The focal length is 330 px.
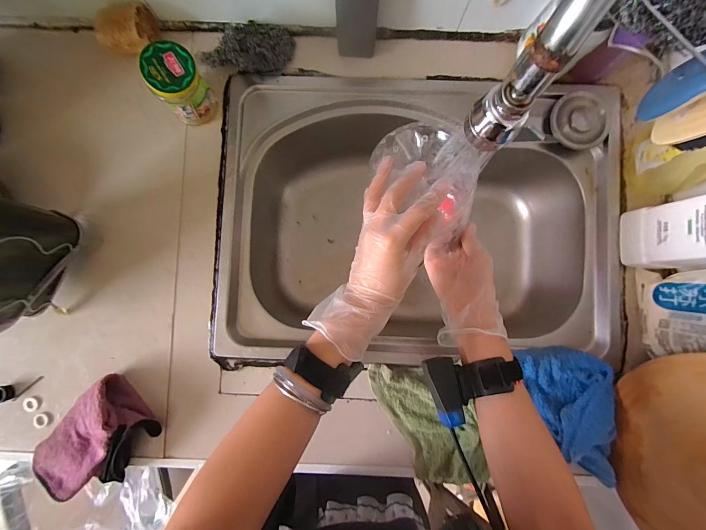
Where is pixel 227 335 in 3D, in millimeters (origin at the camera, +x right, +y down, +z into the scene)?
(-179, 100, 471)

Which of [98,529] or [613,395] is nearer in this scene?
[613,395]

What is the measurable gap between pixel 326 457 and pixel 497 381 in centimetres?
26.0

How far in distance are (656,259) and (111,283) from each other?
0.74 m

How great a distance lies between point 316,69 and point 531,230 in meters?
0.47

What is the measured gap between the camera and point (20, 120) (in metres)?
0.52

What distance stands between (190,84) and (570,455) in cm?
68.9

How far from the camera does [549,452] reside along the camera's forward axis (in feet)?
1.05

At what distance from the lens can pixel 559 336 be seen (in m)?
0.50

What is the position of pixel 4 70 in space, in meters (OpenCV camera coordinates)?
(-0.540, -0.301, 0.510)

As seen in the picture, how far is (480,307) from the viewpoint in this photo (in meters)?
0.37

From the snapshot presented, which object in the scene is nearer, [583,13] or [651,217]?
[583,13]

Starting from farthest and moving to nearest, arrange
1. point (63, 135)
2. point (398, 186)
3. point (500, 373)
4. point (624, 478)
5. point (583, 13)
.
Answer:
1. point (63, 135)
2. point (624, 478)
3. point (500, 373)
4. point (398, 186)
5. point (583, 13)

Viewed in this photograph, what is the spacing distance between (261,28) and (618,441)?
765 mm

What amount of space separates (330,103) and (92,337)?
490mm

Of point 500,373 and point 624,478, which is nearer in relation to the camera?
point 500,373

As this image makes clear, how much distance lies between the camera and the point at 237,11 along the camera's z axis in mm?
487

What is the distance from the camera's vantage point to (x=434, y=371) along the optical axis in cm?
36.8

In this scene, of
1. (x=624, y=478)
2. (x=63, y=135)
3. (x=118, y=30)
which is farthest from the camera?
(x=63, y=135)

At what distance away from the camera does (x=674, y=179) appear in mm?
418

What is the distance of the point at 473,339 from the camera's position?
366 mm

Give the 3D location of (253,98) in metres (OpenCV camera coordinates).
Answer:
(-0.149, -0.249, 0.493)

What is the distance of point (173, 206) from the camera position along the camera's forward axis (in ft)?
1.62
